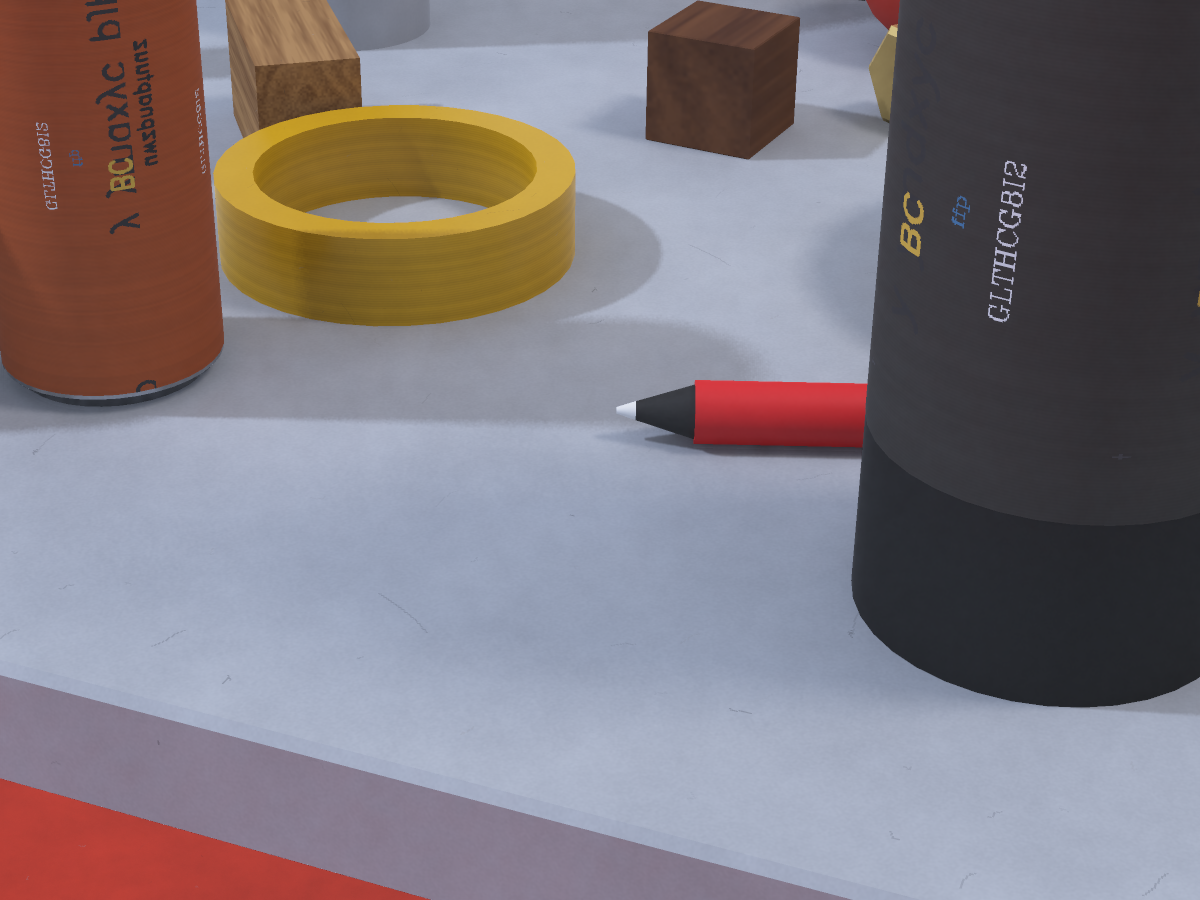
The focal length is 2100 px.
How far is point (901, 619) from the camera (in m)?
0.404
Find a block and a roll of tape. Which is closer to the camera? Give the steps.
Block: at (721, 78), depth ≈ 62.9 cm
Roll of tape: at (395, 255), depth ≈ 52.4 cm
Compare the depths: 52.4 < 62.9
Answer: roll of tape
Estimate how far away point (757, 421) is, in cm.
47.2
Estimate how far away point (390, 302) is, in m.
0.530
